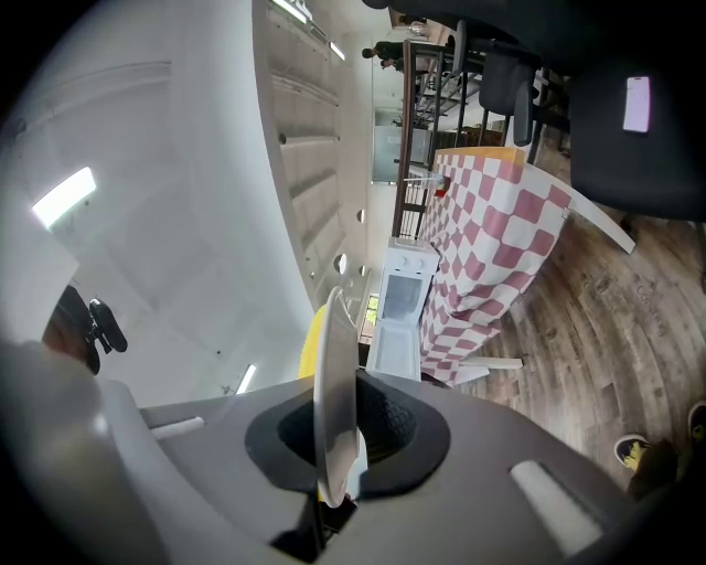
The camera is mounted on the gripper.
**Question:** What distance is the point at x=284, y=187 from the camera at, in feet? Answer in JSON.
**Answer:** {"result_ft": 4.8}

**Question:** What distance is the point at x=400, y=179 from the camera at, in feet? Answer in JSON.
**Answer:** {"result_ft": 3.8}

**Question:** What distance is the point at x=243, y=305 from the camera at, in feet? Answer in JSON.
**Answer:** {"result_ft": 9.5}

**Question:** What distance is the point at x=470, y=276 from the camera at, in feet? Answer in JSON.
**Answer:** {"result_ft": 1.4}

**Question:** What distance is the point at x=435, y=412 from the camera at, in feet? Answer in JSON.
**Answer:** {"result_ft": 0.2}

**Question:** What distance is the point at x=277, y=334 from the camera at, in feet? Answer in JSON.
**Answer:** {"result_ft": 11.9}

**Question:** dist the point at x=435, y=412 to the point at x=269, y=317, in feet? Answer in JSON.
**Answer:** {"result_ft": 12.5}

